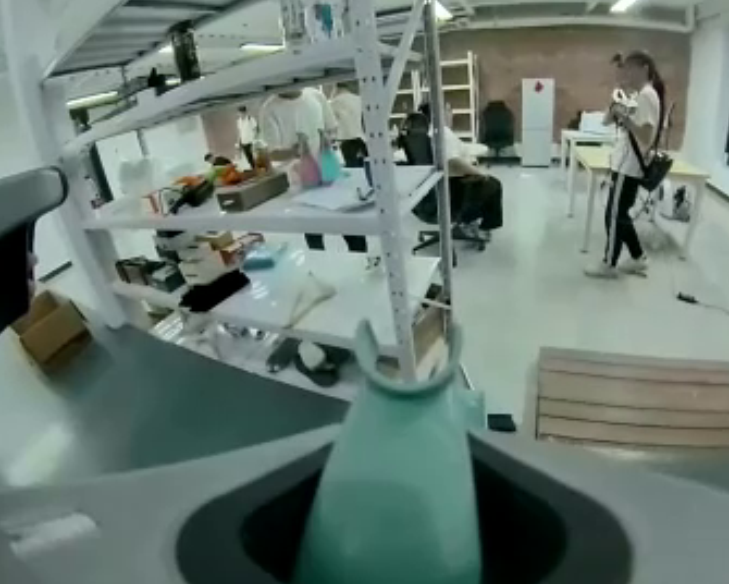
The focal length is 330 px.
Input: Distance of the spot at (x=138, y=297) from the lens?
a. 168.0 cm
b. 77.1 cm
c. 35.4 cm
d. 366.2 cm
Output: a
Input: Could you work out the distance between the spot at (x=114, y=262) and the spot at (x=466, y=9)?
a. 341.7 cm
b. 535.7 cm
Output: b
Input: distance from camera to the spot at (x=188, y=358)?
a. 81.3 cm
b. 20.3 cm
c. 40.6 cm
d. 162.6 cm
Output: d
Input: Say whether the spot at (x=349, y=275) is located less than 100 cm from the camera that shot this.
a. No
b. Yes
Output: a
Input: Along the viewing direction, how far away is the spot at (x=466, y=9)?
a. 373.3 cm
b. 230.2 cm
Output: a
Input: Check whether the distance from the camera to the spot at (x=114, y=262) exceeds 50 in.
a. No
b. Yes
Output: b
